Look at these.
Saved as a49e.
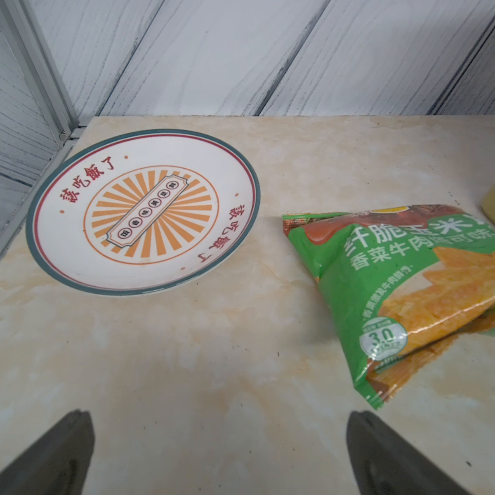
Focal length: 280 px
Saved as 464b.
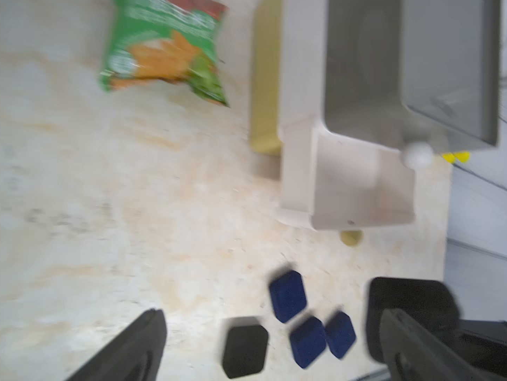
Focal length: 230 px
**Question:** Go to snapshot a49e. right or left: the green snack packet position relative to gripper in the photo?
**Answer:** Right.

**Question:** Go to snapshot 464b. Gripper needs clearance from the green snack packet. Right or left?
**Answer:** Right.

